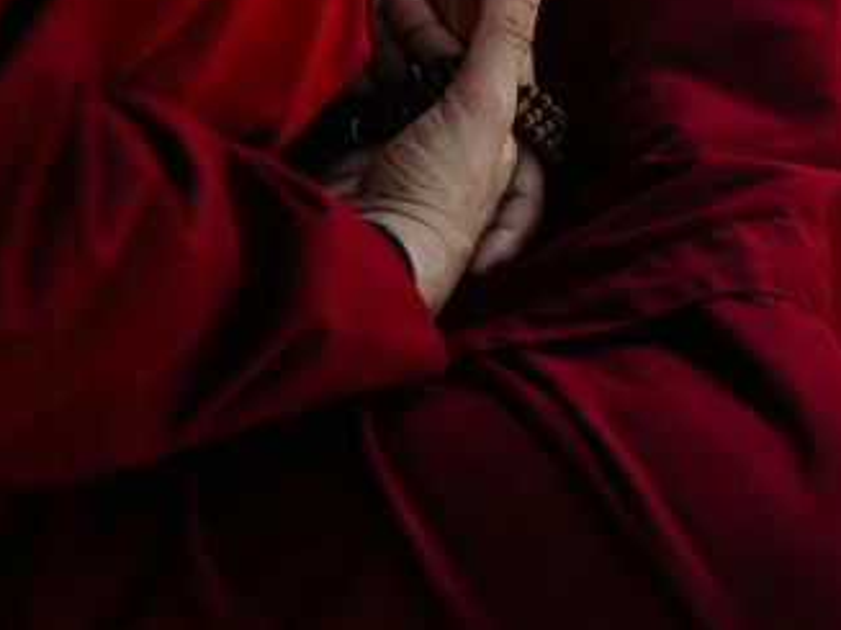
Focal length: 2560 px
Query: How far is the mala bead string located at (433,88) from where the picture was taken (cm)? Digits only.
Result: 107.2
